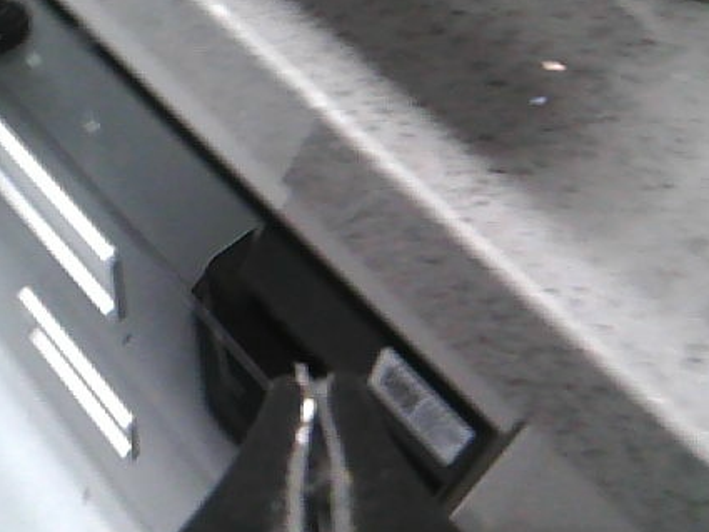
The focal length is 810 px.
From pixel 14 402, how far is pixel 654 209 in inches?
39.40

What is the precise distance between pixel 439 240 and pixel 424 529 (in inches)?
4.67

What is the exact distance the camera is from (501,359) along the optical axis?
0.196 metres

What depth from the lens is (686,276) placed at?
0.615ft

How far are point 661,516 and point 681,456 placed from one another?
0.066 feet

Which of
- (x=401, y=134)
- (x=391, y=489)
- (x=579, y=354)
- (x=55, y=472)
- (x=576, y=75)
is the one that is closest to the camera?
(x=391, y=489)

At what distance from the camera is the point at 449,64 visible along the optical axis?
21.6cm

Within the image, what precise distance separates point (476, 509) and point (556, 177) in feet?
0.492

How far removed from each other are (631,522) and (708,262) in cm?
6.1

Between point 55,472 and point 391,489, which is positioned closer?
point 391,489

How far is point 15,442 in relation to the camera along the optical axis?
1015 mm

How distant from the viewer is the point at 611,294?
182 mm

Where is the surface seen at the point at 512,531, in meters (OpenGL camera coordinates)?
(0.054, -0.091, -0.293)

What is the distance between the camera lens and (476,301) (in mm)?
192

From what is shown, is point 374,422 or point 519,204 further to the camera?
point 519,204

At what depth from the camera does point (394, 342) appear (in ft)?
0.918

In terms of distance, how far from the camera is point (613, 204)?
0.197 m

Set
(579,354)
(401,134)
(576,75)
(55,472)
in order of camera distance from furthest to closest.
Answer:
1. (55,472)
2. (576,75)
3. (401,134)
4. (579,354)

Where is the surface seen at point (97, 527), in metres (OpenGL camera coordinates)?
(-0.302, -0.307, -0.976)

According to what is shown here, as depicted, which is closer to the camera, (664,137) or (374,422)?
(374,422)

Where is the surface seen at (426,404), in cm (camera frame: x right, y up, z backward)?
(2.4, -4.7, -28.5)

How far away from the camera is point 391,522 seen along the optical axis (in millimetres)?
79
